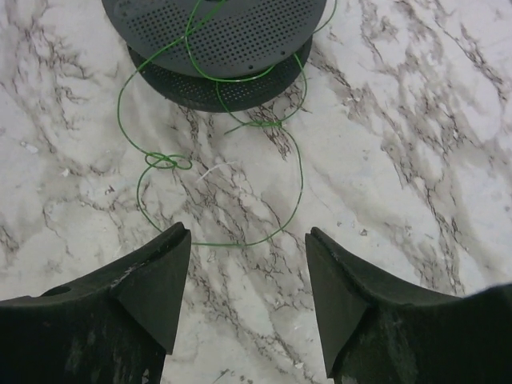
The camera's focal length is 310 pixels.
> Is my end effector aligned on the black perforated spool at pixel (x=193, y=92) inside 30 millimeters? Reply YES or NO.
NO
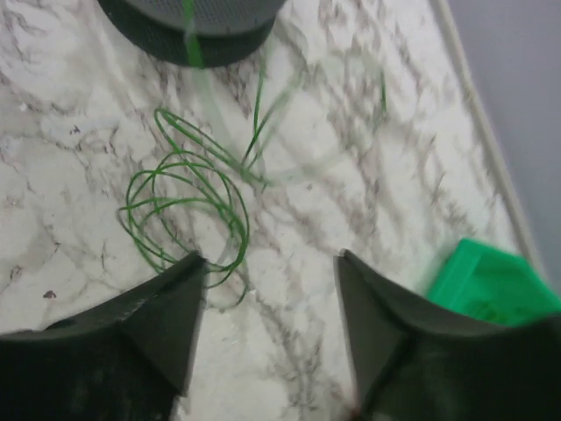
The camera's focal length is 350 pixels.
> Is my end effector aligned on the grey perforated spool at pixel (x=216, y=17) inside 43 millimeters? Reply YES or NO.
NO
